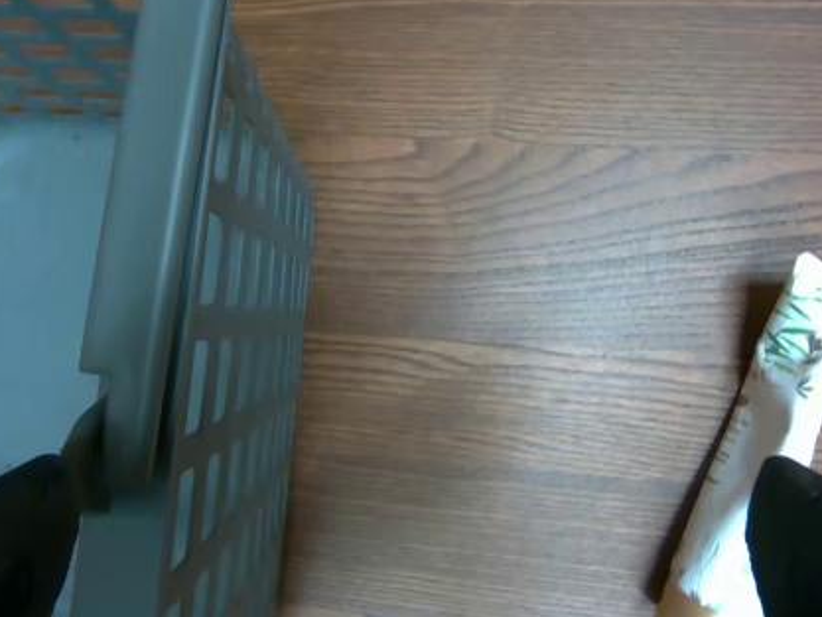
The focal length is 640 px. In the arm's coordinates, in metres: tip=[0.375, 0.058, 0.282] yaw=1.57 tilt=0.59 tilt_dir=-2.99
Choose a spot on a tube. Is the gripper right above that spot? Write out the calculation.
Tube: pixel (781, 403)
Going straight down, the gripper lands at: (444, 384)
Gap right in the image ~ 0.175 m
Gap up in the image ~ -0.006 m
Image right, in the arm's axes = (cos(yaw), sin(yaw)) = (cos(1.57), sin(1.57)) = (0.001, 1.000)
Image up, in the arm's axes = (-sin(yaw), cos(yaw)) = (-1.000, 0.001)
Move = gap right * image right + gap up * image up = 0.175 * (0.001, 1.000) + (-0.006) * (-1.000, 0.001) = (0.006, 0.175) m
Target = tip + move = (0.375, 0.058) + (0.006, 0.175) = (0.381, 0.233) m
Length of the move = sqrt(0.006**2 + 0.175**2) = 0.175 m
Lined up (within 0.02 m)? 0.175 >= 0.02, so no
